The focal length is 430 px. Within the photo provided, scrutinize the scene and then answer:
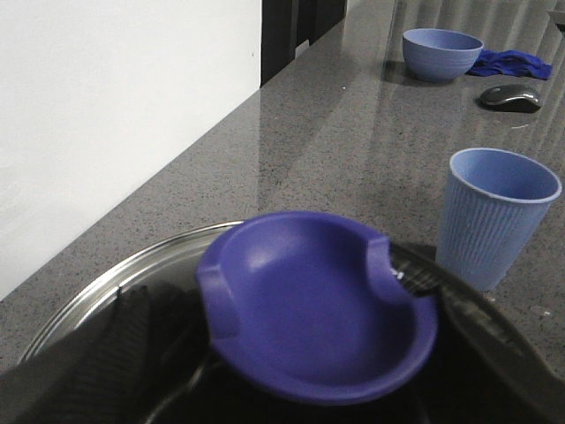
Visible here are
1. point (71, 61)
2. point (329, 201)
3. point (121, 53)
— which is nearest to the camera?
point (71, 61)

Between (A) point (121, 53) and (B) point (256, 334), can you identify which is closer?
(B) point (256, 334)

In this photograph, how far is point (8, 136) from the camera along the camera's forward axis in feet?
1.046

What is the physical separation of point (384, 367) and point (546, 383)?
0.098 feet

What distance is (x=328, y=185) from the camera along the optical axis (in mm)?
505

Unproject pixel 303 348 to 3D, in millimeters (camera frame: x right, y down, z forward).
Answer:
(5, 36, 100)

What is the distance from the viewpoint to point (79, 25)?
1.157 feet

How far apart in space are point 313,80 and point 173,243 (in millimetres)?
652

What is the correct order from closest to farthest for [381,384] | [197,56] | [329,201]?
[381,384], [329,201], [197,56]

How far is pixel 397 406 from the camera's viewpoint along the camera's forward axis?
8.9cm

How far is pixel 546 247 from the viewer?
434 millimetres

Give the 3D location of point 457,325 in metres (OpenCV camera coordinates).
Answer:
(0.034, 0.026, 0.085)

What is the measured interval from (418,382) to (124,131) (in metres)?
0.413

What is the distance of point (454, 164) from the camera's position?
0.358 meters

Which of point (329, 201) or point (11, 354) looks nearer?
point (11, 354)

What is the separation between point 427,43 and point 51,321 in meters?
0.852

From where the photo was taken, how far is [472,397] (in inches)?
2.99

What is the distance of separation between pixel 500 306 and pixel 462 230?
0.078 meters

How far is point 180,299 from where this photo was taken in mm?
131

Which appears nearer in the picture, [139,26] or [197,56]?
[139,26]

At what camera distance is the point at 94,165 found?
416mm

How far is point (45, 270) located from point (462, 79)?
2.545 feet

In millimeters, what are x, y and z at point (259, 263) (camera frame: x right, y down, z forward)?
(-7, 20, 123)
